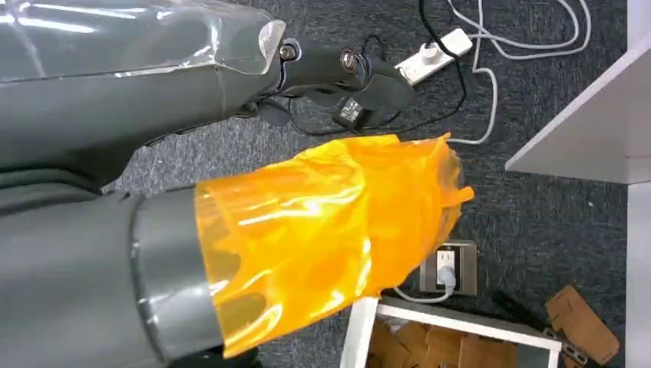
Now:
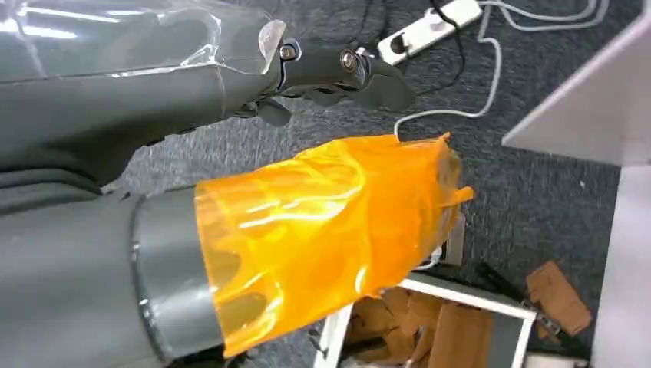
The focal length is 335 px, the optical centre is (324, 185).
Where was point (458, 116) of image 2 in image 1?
[460, 144]
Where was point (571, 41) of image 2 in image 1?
[562, 67]
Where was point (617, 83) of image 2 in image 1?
[620, 103]
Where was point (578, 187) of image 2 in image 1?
[587, 207]
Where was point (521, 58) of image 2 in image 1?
[516, 85]
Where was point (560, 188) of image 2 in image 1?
[569, 210]
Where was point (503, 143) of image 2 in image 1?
[508, 167]
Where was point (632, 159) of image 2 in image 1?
[637, 177]
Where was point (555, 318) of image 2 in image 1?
[581, 347]
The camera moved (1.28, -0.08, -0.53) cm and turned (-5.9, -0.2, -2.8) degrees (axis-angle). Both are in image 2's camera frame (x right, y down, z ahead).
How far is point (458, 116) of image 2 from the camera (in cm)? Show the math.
Match in image 1: (460, 144)
Lens distortion: small
With the camera's turn undone = (460, 144) rotated by (5.9, 0.2, 2.8) degrees = (466, 115)
Parallax in x = 466 - 458 = 8 px, too small to triangulate
Estimated depth ≈ 65.0 cm
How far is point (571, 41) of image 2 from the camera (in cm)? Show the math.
Match in image 1: (562, 67)
Lens distortion: small
With the camera's turn undone = (562, 67) rotated by (5.9, 0.2, 2.8) degrees = (580, 39)
Parallax in x = 580 - 571 = 9 px, too small to triangulate
Estimated depth ≈ 66.1 cm
